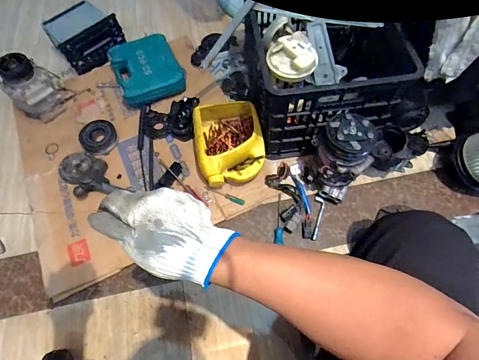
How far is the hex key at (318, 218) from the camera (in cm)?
82.1
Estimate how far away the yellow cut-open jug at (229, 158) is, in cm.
86.2
